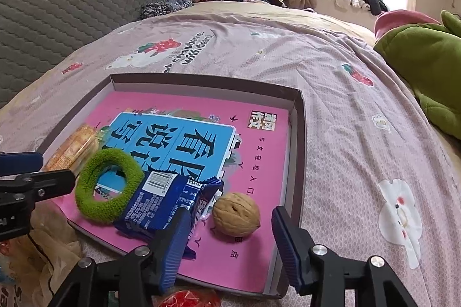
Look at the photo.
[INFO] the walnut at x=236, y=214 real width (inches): 1.3
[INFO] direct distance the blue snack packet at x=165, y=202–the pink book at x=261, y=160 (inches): 3.9
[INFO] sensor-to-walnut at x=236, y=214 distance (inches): 5.1
